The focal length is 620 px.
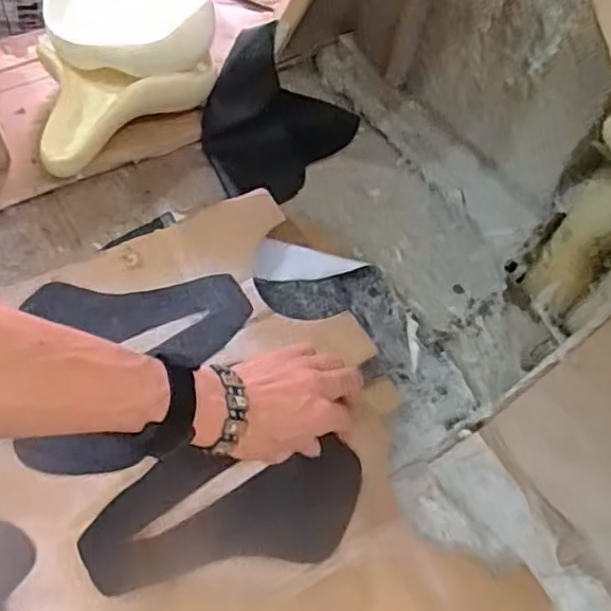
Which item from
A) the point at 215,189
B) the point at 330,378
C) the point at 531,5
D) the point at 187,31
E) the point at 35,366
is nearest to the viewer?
the point at 35,366

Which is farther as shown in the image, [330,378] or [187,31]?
[187,31]

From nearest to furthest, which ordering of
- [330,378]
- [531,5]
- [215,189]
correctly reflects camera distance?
[330,378]
[531,5]
[215,189]

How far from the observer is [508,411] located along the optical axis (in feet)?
1.851

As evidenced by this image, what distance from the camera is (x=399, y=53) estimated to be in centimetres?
74.3

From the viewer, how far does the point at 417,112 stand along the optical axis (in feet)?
2.477

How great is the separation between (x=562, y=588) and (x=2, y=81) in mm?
833

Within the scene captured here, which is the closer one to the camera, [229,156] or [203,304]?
[203,304]

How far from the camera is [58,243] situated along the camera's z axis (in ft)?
2.087

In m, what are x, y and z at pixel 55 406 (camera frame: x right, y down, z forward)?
(-0.140, 0.056, 0.343)

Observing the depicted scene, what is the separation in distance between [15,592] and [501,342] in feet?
1.622

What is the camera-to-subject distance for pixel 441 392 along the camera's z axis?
0.607 m

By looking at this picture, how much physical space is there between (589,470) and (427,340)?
7.40 inches

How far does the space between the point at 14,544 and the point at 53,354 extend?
242 millimetres

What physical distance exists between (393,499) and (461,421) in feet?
0.339

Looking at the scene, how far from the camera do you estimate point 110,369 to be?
368 millimetres

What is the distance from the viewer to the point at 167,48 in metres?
0.658

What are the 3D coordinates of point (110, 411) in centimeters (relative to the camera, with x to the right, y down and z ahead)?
(-11.8, 6.4, 37.1)

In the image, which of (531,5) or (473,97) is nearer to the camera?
(531,5)

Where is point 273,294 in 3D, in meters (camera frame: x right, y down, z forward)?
(-0.033, -0.011, 0.644)

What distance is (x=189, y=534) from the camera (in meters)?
0.508

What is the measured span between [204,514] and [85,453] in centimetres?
11.6

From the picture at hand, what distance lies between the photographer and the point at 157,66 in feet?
2.194
